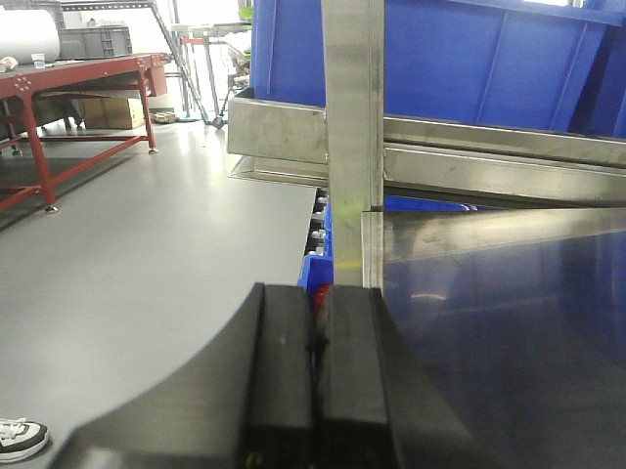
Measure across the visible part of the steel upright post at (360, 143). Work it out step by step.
Actual size ~ 6.0 cm
Edge pixels: (328, 143), (382, 143)
Size in pixels = 382 - 328 = 54 px
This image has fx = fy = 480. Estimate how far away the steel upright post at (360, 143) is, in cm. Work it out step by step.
Depth = focal length * actual size / size in pixels = 480 * 6.0 / 54 = 53.3 cm
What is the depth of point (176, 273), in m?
2.263
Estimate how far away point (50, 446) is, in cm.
146.2
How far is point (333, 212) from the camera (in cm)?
54.1
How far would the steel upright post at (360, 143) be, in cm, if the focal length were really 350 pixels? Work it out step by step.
Depth = focal length * actual size / size in pixels = 350 * 6.0 / 54 = 38.9 cm
